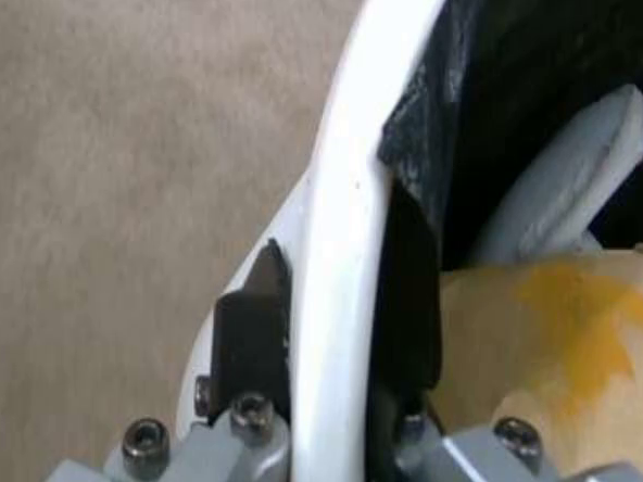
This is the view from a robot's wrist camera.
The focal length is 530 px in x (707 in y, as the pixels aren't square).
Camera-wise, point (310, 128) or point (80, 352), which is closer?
point (80, 352)
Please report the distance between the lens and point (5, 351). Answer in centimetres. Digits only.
45.7
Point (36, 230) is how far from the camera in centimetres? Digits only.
52.7
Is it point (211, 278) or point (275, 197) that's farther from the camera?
point (275, 197)
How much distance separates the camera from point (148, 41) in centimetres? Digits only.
74.9
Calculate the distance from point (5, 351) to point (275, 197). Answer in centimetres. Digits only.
34.7
